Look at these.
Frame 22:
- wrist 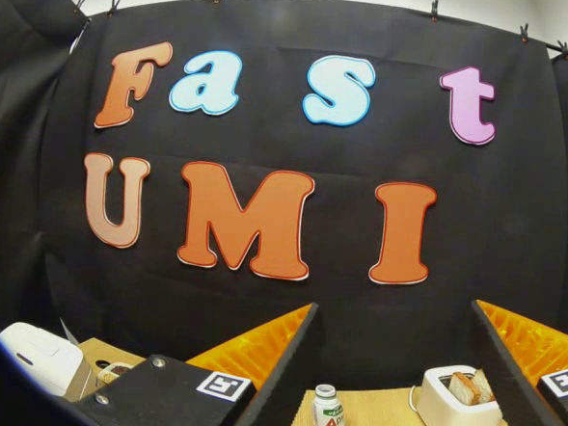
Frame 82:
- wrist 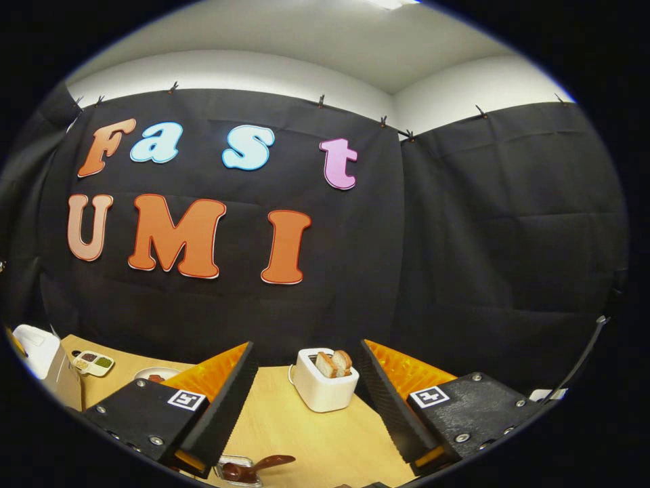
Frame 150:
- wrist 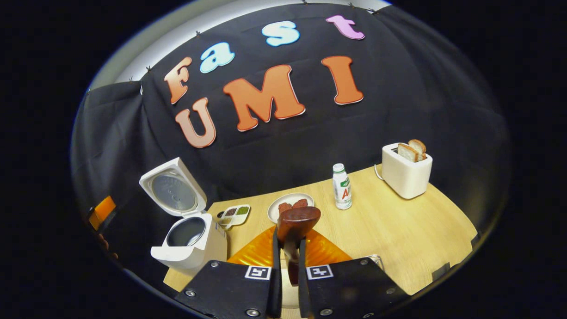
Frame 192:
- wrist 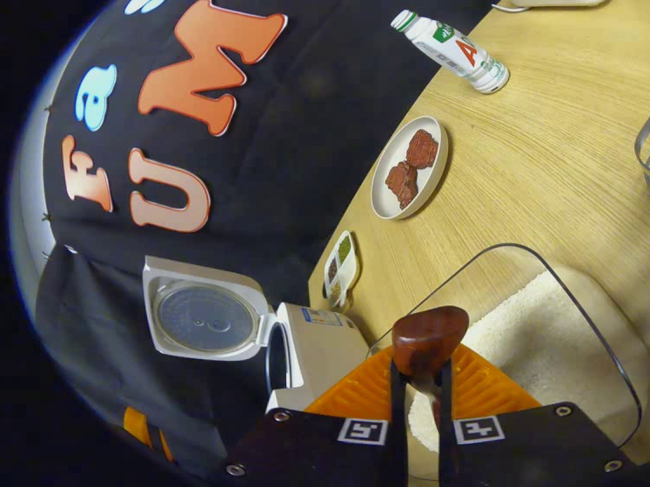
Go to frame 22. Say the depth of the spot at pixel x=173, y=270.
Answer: Its depth is about 860 millimetres.
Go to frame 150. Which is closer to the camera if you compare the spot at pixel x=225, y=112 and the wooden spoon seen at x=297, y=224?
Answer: The wooden spoon seen at x=297, y=224, it seems.
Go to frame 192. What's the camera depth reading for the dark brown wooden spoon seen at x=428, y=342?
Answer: I'd estimate 92 millimetres.
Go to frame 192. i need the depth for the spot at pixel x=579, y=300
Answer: Maybe 134 millimetres.
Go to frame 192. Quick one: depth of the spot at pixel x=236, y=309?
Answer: Roughly 479 millimetres from the viewpoint.
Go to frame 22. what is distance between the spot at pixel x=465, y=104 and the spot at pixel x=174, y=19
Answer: Looks like 1069 millimetres.
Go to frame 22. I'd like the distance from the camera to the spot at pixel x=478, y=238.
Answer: It's roughly 722 millimetres from the lens.
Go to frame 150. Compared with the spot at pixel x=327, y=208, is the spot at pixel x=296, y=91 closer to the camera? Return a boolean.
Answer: false
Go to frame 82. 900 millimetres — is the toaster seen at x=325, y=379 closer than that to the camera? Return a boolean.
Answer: true
